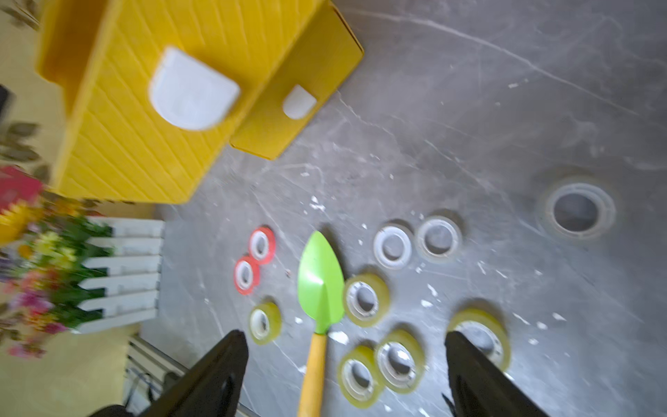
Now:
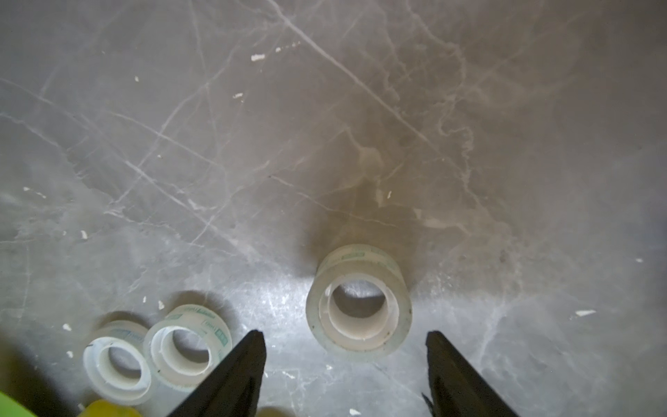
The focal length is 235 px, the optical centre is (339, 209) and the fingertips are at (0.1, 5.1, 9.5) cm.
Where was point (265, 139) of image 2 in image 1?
[511, 123]
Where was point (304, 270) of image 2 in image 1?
[527, 198]
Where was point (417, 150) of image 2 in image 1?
[627, 120]
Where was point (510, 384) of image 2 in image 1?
out of view
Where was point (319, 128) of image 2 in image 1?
[549, 115]
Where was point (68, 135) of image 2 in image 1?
[399, 130]
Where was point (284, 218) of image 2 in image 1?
[517, 166]
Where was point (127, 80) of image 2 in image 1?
[437, 104]
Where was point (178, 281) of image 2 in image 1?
[436, 203]
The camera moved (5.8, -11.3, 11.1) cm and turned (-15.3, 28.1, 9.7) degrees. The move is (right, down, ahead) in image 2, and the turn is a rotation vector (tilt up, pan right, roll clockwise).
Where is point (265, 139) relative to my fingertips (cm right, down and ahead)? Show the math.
Same point in image 1: (511, 123)
Lens distortion: small
Corrected for the turn = (511, 123) rotated by (15.3, -28.1, -9.7) degrees = (365, 49)
Disparity in x = 365 - 265 = 100 px
Pixels from centre = 365 - 339 = 26 px
Depth = (focal length * move right - pixels from centre * move ahead) / disparity = (235 * 5.8 - 26 * 11.1) / 100 = (1363 - 288.6) / 100 = 1074.4 / 100 = 10.7 cm
Right of the camera ≈ -3.4 cm
Down from the camera ≈ -3.0 cm
Offset = (right, down, depth) - fingertips = (-3.4, -3.0, 10.7) - (0.1, 5.1, 9.5) = (-3.5, -8.1, 1.2) cm
Between the fingers? no
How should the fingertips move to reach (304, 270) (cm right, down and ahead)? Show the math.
Same point in image 1: (527, 198)
Lens distortion: small
Corrected for the turn = (527, 198) rotated by (15.3, -28.1, -9.7) degrees = (380, 123)
Disparity in y = 123 - 270 = -147 px
Pixels from centre = 123 - 209 = -86 px
Depth = (focal length * move down - pixels from centre * move ahead) / disparity = (235 * (-11.3) - (-86) * 11.1) / (-147) = (-2655.5 - (-954.6)) / (-147) = -1700.9 / (-147) = 11.6 cm
Right of the camera ≈ -1.8 cm
Down from the camera ≈ 2.8 cm
Offset = (right, down, depth) - fingertips = (-1.8, 2.8, 11.6) - (0.1, 5.1, 9.5) = (-1.9, -2.3, 2.1) cm
Between the fingers? no
